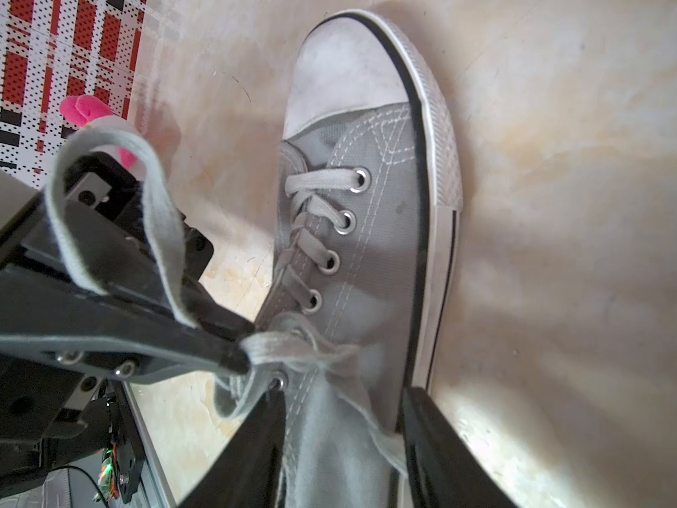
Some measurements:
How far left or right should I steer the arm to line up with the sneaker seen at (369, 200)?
Right by 0.011 m
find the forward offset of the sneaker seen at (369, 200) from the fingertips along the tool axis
About 0.046 m
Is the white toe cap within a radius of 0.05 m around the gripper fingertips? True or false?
False
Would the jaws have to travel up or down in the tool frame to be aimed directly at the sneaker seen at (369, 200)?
Up
